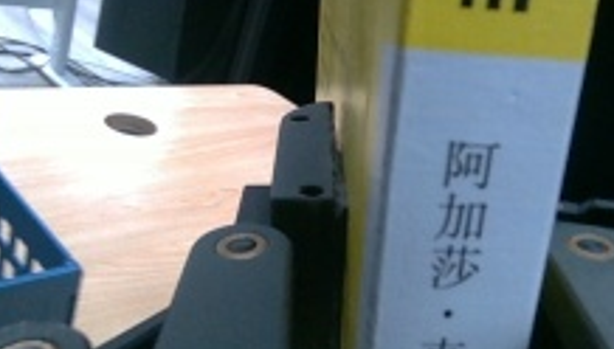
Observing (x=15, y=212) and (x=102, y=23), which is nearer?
(x=15, y=212)

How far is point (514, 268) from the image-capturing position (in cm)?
6.4

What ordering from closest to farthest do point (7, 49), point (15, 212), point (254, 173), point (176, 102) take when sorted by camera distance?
point (15, 212) < point (254, 173) < point (176, 102) < point (7, 49)

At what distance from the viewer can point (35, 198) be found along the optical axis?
0.437 metres

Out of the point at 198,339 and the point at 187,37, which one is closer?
the point at 198,339

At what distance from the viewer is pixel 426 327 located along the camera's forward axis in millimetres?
66

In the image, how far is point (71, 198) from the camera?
0.451 metres

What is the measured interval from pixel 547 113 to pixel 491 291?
0.065 feet

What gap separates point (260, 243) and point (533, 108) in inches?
1.45

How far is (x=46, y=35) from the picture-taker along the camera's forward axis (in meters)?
2.363

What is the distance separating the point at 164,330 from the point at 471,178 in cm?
3.5

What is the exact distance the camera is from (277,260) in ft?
0.242

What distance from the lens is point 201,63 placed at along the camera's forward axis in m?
2.033

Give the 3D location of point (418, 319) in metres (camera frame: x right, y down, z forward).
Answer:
(0.012, 0.016, 0.066)

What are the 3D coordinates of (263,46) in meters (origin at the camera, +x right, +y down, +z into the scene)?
(-0.122, -0.370, 1.769)

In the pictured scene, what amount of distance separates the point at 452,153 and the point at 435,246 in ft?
0.033

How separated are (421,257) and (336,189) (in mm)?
27

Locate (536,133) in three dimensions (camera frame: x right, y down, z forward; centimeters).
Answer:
(2.3, -0.4, 6.0)

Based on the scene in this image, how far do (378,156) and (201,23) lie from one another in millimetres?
1979

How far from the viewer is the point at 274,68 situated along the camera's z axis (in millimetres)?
1810

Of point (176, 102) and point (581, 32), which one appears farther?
point (176, 102)

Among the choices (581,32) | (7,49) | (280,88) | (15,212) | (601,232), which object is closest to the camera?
(581,32)

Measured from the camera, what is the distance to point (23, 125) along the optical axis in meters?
0.528
